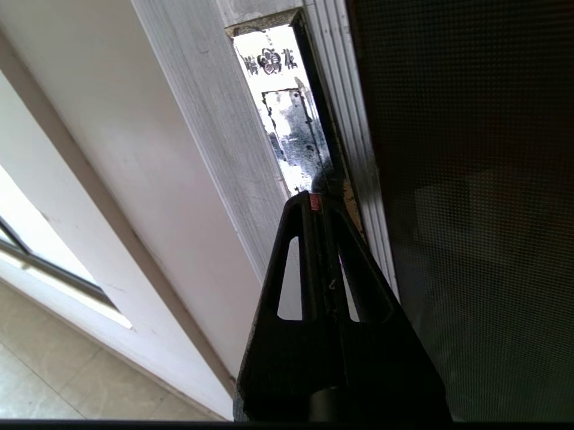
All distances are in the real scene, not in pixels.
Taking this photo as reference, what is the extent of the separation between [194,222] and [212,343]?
520mm

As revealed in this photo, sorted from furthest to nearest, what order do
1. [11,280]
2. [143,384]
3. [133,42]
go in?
[11,280], [143,384], [133,42]

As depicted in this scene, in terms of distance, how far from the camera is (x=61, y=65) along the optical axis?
54.2 centimetres

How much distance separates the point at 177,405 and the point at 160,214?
51.09 inches

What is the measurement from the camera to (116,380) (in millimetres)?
1852

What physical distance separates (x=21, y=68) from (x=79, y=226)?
0.399 m

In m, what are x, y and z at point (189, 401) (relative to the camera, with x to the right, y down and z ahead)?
(-0.409, 0.784, 1.602)

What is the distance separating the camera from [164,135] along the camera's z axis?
0.509 m

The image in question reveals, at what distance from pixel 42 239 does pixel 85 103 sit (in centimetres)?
124.5

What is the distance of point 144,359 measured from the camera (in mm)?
1616

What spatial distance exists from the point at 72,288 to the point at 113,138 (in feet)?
4.273

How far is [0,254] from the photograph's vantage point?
210.0cm

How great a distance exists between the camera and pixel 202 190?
0.549 m

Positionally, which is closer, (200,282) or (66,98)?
(66,98)

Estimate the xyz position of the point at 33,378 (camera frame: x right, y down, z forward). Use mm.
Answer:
(-1359, 875, 2019)

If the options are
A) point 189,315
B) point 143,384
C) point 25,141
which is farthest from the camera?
point 143,384

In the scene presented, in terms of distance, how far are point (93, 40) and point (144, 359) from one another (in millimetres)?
1469

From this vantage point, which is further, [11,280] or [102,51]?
[11,280]

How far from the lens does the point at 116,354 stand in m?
1.947

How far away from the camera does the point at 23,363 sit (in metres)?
2.129

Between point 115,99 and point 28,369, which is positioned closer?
point 115,99

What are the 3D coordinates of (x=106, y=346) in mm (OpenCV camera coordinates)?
(-944, 689, 1989)

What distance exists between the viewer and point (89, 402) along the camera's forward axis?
1793 millimetres
